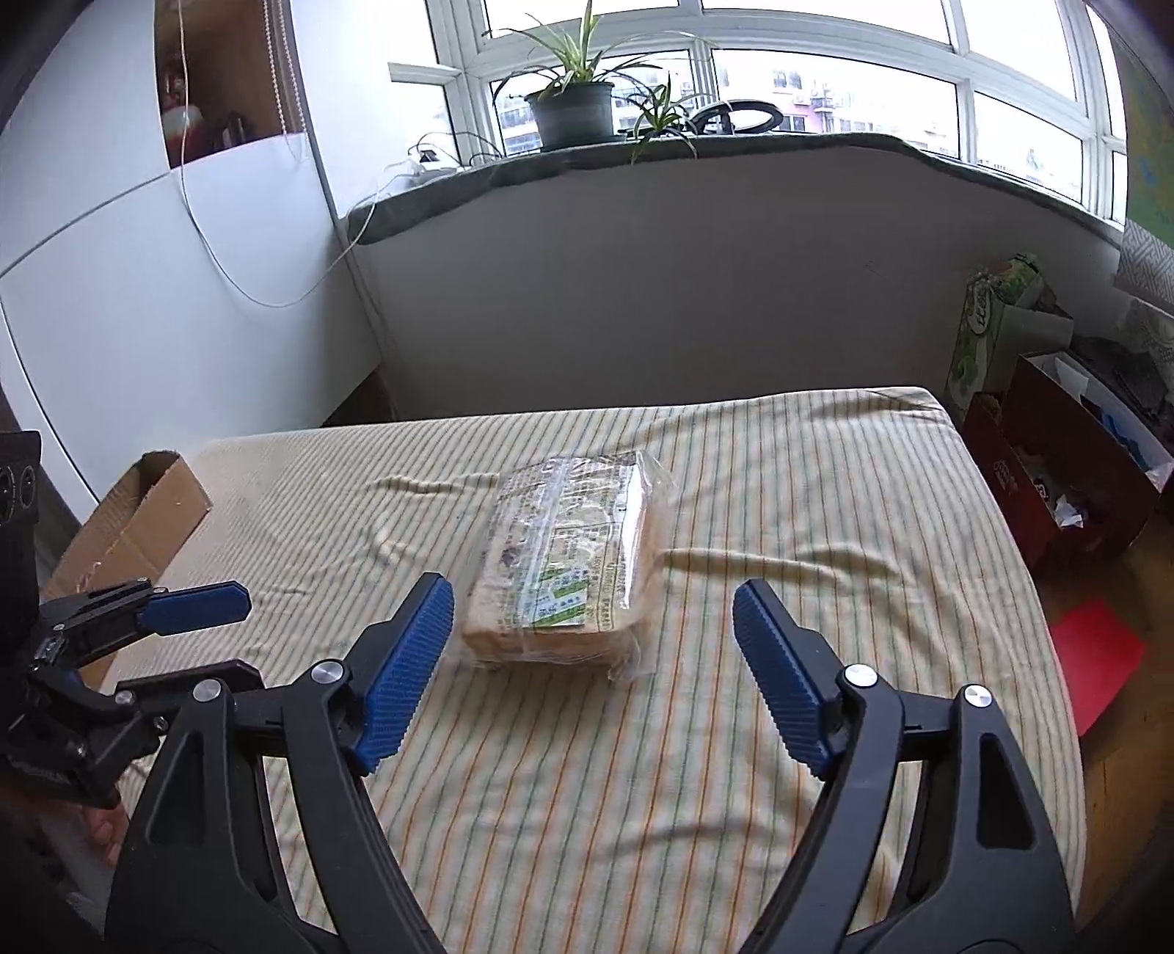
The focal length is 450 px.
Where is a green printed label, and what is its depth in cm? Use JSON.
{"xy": [564, 601], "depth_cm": 17.7}
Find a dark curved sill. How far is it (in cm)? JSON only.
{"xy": [660, 146], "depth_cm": 50.9}
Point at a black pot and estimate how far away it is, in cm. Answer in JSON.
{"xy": [573, 110], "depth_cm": 55.1}
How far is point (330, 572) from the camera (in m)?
0.251
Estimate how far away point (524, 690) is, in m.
0.180
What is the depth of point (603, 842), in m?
0.123
